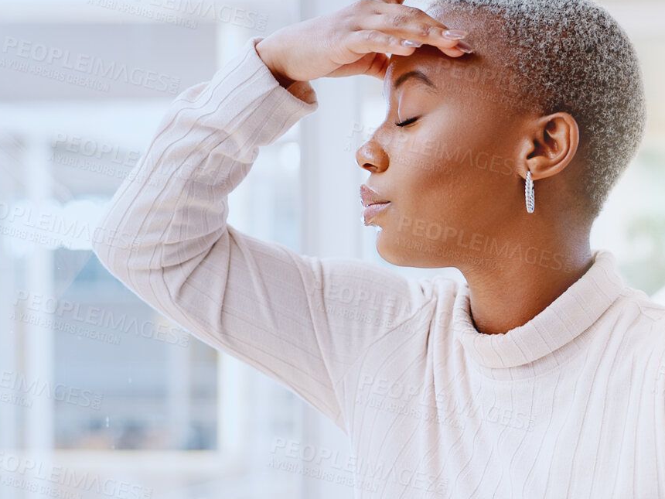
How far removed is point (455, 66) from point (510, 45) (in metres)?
0.06

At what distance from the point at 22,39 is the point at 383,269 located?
0.54 m

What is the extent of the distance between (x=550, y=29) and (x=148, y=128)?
0.90 meters

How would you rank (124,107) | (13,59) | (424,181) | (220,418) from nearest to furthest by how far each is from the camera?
(424,181) < (13,59) < (124,107) < (220,418)

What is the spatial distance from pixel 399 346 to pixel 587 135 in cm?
30

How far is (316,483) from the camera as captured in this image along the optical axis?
1.89m

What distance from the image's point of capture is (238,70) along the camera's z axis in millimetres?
960

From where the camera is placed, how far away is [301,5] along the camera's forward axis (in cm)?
188

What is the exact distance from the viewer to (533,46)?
2.78ft

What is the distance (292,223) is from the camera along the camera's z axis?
2.10m

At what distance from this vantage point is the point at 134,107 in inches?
61.5

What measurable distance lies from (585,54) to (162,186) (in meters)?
0.43

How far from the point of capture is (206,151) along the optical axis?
3.10 feet

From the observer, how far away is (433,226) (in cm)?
88

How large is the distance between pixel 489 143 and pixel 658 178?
3.32m

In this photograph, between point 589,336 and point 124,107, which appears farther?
point 124,107

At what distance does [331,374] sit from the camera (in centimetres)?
101

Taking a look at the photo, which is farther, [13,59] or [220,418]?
[220,418]

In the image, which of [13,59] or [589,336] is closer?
[589,336]

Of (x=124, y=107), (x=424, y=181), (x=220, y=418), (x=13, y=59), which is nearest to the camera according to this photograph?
(x=424, y=181)

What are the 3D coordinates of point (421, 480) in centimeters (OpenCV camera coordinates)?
(9, 23, 91)

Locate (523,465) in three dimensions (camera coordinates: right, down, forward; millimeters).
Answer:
(178, 202, 841)

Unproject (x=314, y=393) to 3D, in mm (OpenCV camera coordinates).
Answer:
(-18, 160, 1037)
